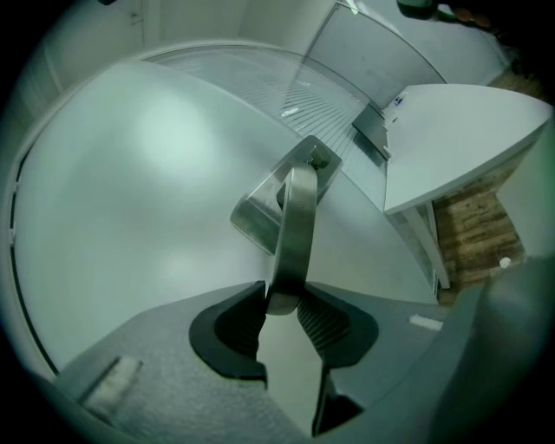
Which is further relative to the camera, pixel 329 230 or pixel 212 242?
pixel 329 230

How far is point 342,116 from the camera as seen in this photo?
519 millimetres

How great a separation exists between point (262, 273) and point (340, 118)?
724 millimetres

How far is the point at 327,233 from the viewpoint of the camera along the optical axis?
10.22 inches

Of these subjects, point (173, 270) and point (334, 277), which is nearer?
point (173, 270)

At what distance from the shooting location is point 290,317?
18.4 cm

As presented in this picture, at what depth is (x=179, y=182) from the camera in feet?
0.63

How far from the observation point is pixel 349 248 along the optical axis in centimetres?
26.8

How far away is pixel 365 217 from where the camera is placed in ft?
1.02

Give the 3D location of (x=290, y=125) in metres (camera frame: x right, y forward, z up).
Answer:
(0.036, 0.334, 0.278)

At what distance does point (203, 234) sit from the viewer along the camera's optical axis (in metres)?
0.18

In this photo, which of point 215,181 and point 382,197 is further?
point 382,197

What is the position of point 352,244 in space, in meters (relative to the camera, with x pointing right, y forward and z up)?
(0.169, 0.274, -0.056)

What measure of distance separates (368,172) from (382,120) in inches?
36.81

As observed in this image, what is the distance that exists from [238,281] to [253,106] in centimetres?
44.8

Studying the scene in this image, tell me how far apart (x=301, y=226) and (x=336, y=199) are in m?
0.24

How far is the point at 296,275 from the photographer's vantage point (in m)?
0.08
